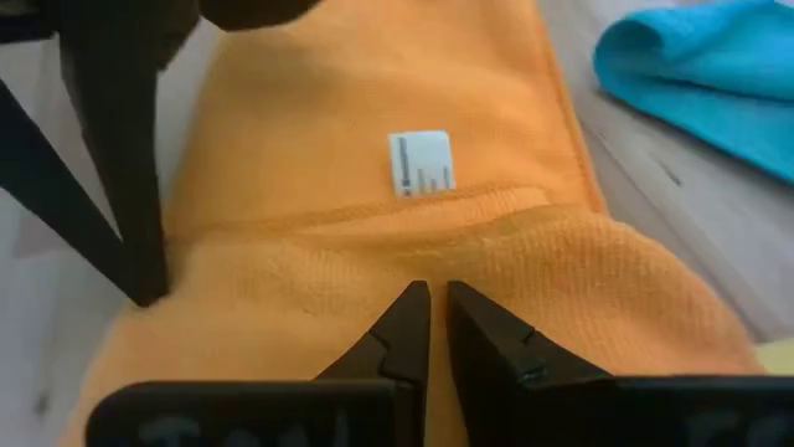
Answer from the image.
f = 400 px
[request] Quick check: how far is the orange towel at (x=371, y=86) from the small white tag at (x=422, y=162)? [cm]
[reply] 4.6 centimeters.
